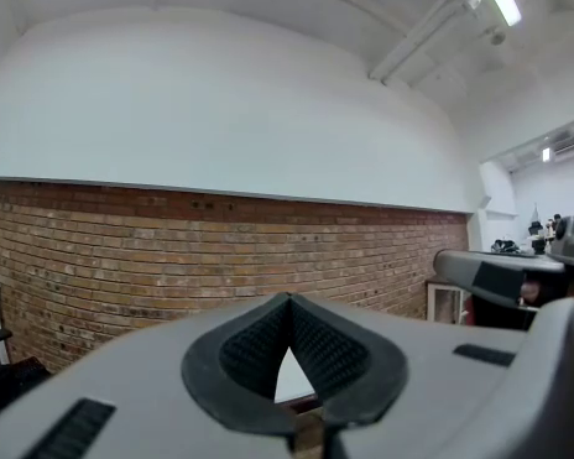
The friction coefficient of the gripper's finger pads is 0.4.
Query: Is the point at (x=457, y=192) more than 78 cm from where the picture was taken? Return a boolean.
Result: true
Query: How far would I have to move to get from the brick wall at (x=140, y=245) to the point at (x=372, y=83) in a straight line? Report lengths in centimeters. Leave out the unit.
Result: 234.9
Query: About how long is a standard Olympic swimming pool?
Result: A standard Olympic swimming pool is 50 metres long.
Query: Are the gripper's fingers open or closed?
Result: The gripper looks closed, with its finger tips meeting.
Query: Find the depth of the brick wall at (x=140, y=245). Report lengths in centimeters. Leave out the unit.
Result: 84.5
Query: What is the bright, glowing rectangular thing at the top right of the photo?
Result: It is a ceiling light.
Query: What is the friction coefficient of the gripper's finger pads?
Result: The friction coefficient of the finger pads is 0.4.
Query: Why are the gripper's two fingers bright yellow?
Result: They aren't yellow; the gripper's fingers are black or dark grey.
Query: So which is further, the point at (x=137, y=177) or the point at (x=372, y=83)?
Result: point at (x=372, y=83)
